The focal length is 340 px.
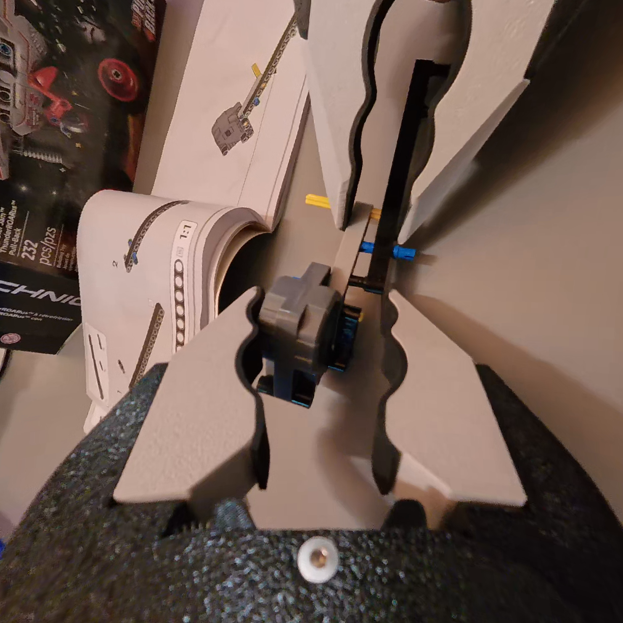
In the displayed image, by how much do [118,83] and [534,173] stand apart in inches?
11.99

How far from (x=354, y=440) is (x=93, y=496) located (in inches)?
4.48

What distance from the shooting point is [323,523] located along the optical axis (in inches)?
6.02

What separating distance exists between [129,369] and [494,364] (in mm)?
213

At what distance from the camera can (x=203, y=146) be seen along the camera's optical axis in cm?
25.0

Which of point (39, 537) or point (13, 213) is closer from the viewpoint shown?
point (39, 537)

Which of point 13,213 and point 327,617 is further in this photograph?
point 13,213

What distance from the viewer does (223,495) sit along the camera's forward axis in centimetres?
6.6

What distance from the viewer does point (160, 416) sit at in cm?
7.8

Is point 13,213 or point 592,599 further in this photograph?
point 13,213

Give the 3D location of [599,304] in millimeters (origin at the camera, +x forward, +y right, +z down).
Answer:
(119, 104, -2)

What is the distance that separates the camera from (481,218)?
0.480 ft

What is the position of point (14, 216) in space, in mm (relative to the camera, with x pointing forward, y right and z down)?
(223, -185, -58)

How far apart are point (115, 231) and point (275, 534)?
0.209 m

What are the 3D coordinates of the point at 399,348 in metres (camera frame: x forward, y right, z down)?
(0.099, 0.026, 0.012)

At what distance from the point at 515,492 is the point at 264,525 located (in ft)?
0.479

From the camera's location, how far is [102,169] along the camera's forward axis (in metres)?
0.269

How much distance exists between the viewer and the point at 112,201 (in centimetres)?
22.3

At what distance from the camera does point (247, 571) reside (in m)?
0.047

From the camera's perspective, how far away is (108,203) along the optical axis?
0.222 metres
